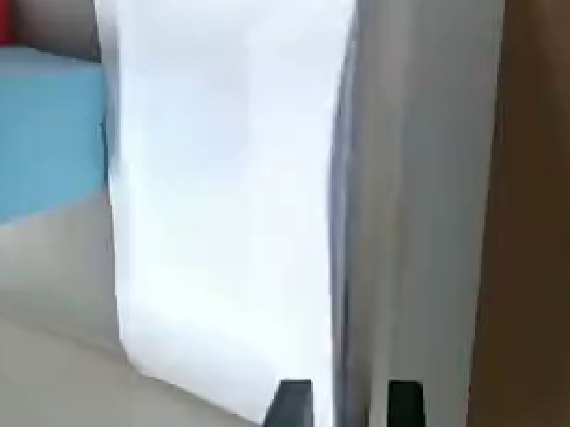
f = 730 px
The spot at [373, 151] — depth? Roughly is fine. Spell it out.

fourteen centimetres

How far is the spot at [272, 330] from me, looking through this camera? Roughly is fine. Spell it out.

thirty-two centimetres

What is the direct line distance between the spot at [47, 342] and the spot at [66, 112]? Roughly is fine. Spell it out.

fifteen centimetres

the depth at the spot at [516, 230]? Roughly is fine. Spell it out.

twenty-five centimetres

